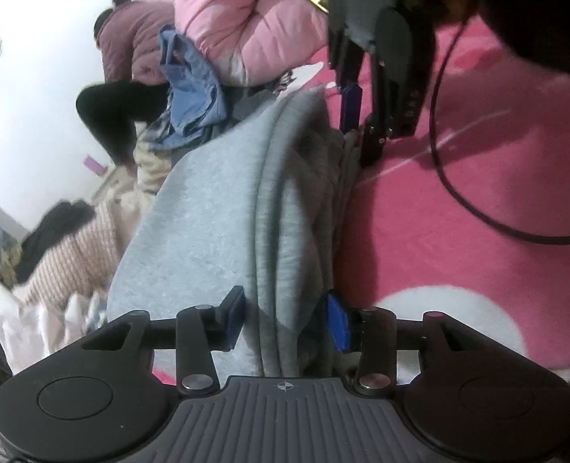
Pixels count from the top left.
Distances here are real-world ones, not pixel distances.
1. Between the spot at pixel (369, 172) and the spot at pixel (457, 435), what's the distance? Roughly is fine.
roughly 22 cm
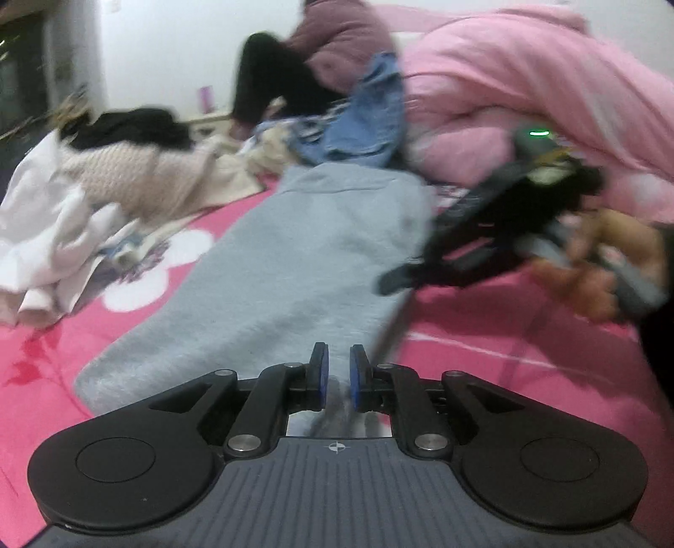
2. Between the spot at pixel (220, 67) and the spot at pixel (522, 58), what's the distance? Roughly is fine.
roughly 159 cm
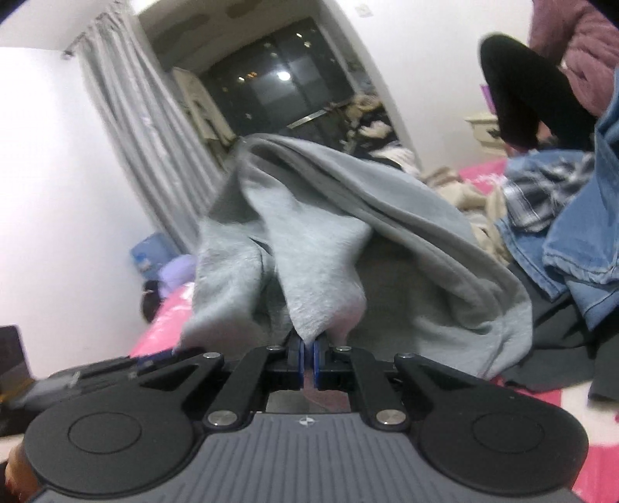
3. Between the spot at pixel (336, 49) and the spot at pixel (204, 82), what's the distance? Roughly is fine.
roughly 154 cm
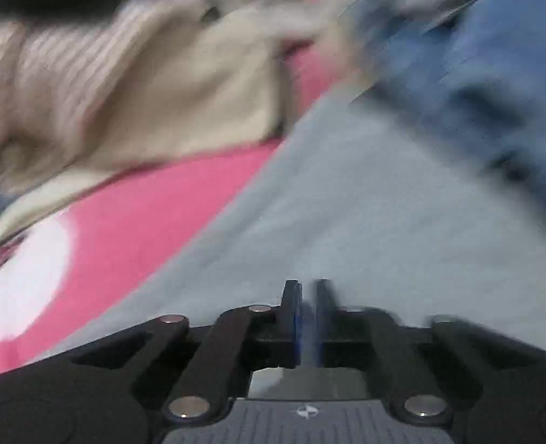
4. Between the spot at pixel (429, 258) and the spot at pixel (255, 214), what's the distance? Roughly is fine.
roughly 9 cm
